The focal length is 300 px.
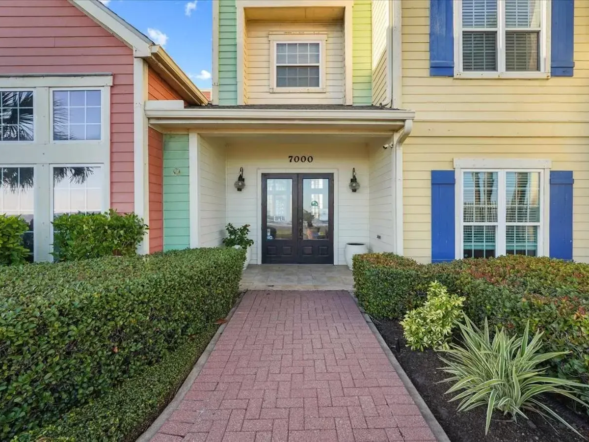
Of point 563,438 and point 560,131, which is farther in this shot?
point 560,131

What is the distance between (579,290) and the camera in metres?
2.58

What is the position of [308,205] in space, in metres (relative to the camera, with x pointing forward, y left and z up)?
(7.35, -0.37, 0.39)

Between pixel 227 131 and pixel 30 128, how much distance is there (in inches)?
122

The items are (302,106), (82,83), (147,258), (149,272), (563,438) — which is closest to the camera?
(563,438)

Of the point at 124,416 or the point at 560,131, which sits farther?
the point at 560,131

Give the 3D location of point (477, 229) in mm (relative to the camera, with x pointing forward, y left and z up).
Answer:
(5274, -3305, -144)

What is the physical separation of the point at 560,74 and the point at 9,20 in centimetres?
929

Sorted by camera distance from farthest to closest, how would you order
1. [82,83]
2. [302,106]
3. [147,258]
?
[302,106] > [82,83] > [147,258]

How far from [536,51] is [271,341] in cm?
662

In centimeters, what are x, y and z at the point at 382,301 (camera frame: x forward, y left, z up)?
(387, -116, -106)

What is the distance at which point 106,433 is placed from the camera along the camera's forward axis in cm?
195

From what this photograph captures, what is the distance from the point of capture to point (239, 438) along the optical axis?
200cm

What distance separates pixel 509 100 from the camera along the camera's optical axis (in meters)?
5.22

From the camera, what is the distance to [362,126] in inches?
203

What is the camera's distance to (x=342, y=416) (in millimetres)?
2195

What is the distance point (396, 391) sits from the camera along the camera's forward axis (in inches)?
96.4

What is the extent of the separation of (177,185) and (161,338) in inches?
125

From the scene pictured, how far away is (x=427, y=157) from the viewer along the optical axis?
5317 millimetres

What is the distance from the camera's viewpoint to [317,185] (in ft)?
24.1

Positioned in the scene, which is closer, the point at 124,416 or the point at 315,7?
the point at 124,416

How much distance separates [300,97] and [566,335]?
6791 mm

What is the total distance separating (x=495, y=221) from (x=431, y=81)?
276cm
